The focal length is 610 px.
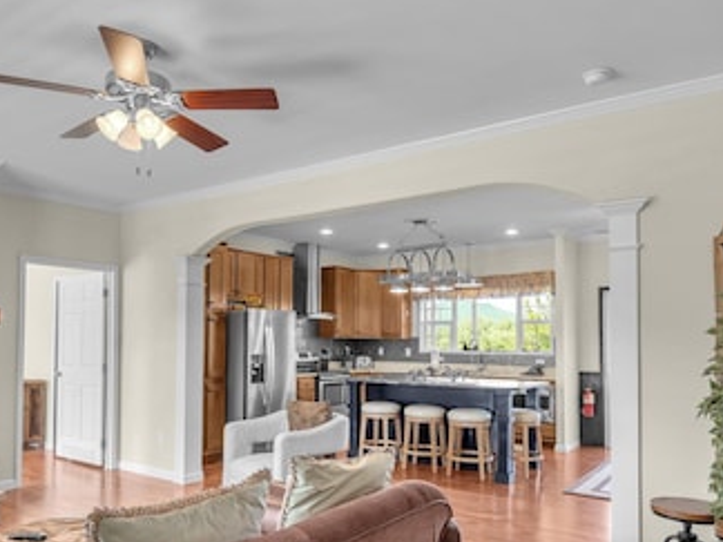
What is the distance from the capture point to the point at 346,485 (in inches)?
84.1

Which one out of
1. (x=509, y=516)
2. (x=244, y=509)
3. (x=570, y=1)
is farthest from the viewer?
(x=509, y=516)

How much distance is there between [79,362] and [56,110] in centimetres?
358

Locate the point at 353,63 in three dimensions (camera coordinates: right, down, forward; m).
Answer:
(-0.06, -1.00, 3.13)

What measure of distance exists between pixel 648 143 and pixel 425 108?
1.24 meters

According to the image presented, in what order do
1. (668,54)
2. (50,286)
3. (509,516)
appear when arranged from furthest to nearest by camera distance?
1. (50,286)
2. (509,516)
3. (668,54)

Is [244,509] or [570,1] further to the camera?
[570,1]

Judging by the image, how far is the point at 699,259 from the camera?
3361 millimetres

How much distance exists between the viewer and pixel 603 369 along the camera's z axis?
300 inches

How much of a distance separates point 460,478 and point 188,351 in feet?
9.38

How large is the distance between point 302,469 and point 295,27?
1.89 metres

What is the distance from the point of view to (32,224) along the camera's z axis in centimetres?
541

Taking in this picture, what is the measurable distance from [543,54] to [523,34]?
0.24 meters

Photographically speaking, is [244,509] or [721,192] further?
[721,192]

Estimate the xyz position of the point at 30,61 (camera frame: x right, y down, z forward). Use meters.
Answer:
(-1.63, -1.01, 2.97)

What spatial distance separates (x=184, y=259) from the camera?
5631mm

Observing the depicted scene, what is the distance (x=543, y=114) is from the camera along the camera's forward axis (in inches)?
151

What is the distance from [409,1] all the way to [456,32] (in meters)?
0.34

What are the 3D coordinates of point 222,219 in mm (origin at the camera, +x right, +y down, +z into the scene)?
(-1251, -427, 5358)

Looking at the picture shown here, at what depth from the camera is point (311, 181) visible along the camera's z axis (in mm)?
4848

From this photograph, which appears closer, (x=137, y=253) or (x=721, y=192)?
(x=721, y=192)

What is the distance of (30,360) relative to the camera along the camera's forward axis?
7.11m

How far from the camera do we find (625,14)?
2.78 m
